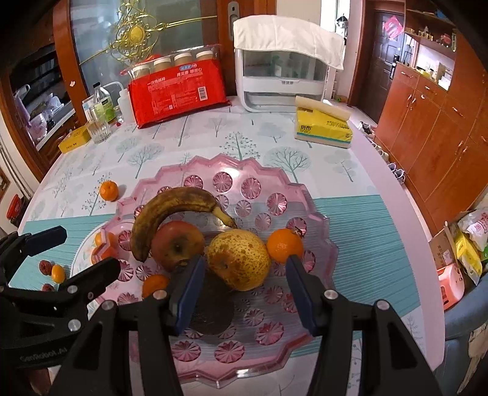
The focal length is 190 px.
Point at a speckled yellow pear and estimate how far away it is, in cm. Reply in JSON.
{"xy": [240, 261], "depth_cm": 17.3}
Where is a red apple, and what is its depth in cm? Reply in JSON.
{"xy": [177, 243], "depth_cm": 19.0}
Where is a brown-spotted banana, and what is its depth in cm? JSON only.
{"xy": [163, 203], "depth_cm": 21.6}
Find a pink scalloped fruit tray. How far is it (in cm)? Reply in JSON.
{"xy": [306, 196], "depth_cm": 21.0}
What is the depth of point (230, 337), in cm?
15.4
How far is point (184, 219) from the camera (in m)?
0.237
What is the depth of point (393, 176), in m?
0.332
